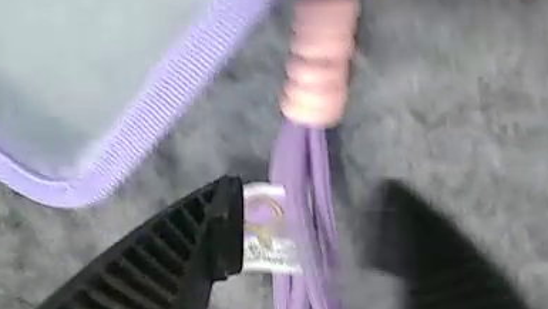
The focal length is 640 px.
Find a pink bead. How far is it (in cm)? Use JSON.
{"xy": [322, 59], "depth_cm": 16.7}
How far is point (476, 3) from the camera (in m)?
0.168
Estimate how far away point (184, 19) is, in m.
0.177
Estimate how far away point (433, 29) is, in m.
0.171
